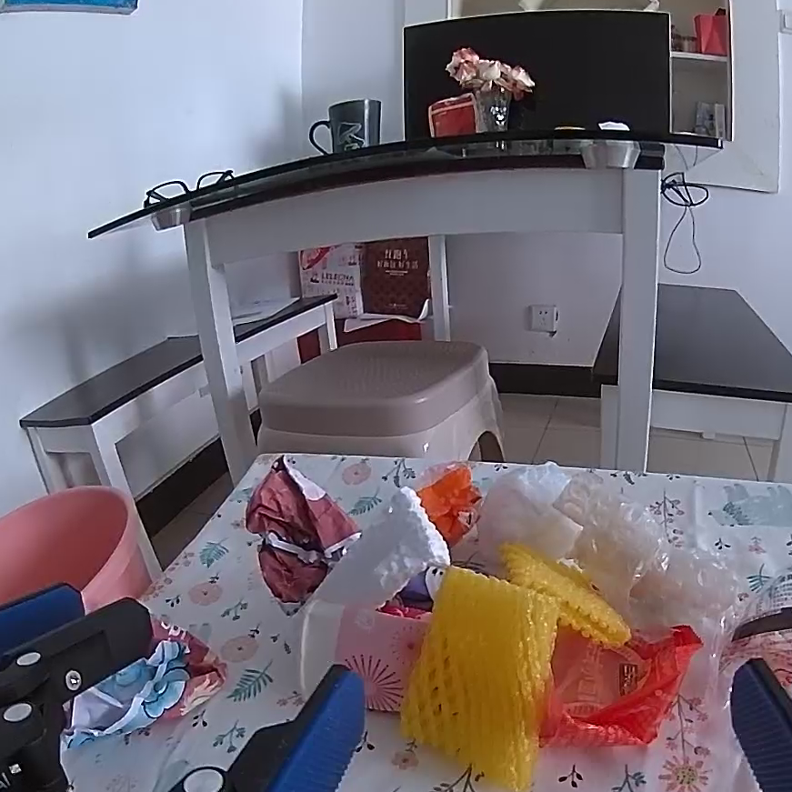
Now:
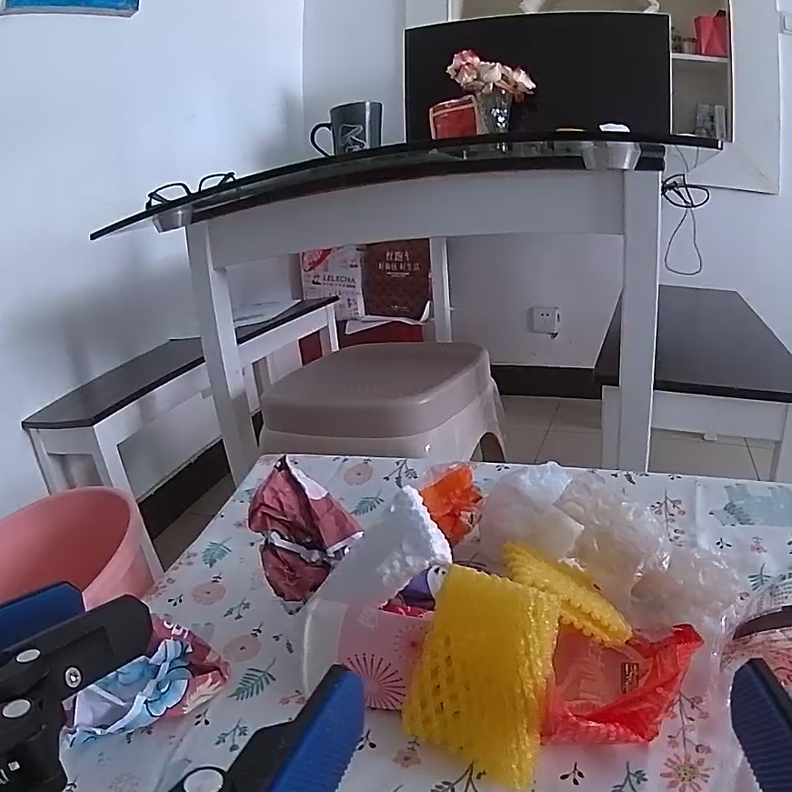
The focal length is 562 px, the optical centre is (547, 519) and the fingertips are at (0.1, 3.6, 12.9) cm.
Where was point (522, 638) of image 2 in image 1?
[520, 641]
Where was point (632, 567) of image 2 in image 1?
[631, 569]
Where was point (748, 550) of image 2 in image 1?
[747, 551]
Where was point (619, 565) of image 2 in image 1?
[618, 566]
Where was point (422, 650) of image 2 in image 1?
[419, 652]
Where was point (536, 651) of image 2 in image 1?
[534, 653]
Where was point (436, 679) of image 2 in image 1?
[434, 681]
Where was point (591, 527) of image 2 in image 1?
[590, 528]
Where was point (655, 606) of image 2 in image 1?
[653, 608]
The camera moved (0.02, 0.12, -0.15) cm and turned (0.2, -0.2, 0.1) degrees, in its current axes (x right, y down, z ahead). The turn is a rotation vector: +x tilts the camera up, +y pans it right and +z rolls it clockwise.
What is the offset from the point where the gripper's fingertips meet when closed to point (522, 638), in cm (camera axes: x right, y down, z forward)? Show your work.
Same point in image 1: (520, 641)
Lens distortion: small
With the camera's turn undone = (520, 641) rotated by (-0.2, 0.2, -0.1) degrees = (522, 643)
Disparity in y = 643 − 638 = 5 px, too small to triangulate
Depth by eye ≈ 20.0 cm
Right of the camera = (x − centre x) × depth ÷ focal length = (522 − 547) × 20.0 ÷ 562 = -0.9 cm
Down from the camera = (y − centre y) × depth ÷ focal length = (638 − 519) × 20.0 ÷ 562 = 4.2 cm
From the fingertips = (right, down, depth) − fingertips = (-0.9, 4.2, 20.0) − (0.1, 3.6, 12.9) = (-1.0, 0.6, 7.1) cm
Between the fingers? no
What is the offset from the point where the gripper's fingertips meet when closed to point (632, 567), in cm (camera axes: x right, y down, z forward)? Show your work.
Same point in image 1: (631, 569)
Lens distortion: small
With the camera's turn undone = (631, 569) rotated by (-0.2, 0.2, -0.1) degrees = (633, 571)
Disparity in y = 571 − 567 = 4 px, too small to triangulate
Depth by eye ≈ 26.7 cm
Right of the camera = (x − centre x) × depth ÷ focal length = (632 − 547) × 26.7 ÷ 562 = 4.0 cm
Down from the camera = (y − centre y) × depth ÷ focal length = (567 − 519) × 26.7 ÷ 562 = 2.3 cm
From the fingertips = (right, down, depth) − fingertips = (4.0, 2.3, 26.7) − (0.1, 3.6, 12.9) = (3.9, -1.3, 13.8) cm
Between the fingers? no
